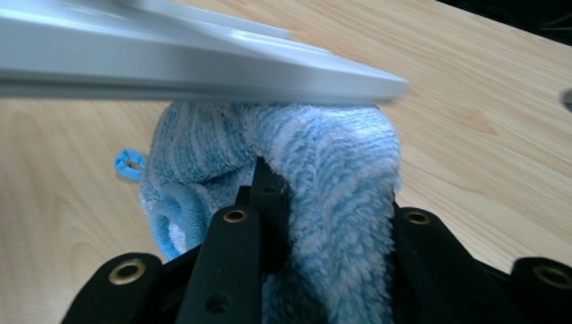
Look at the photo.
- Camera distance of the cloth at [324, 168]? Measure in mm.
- 77 millimeters
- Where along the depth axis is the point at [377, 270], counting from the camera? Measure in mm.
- 64 millimeters
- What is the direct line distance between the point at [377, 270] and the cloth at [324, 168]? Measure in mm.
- 28 millimeters
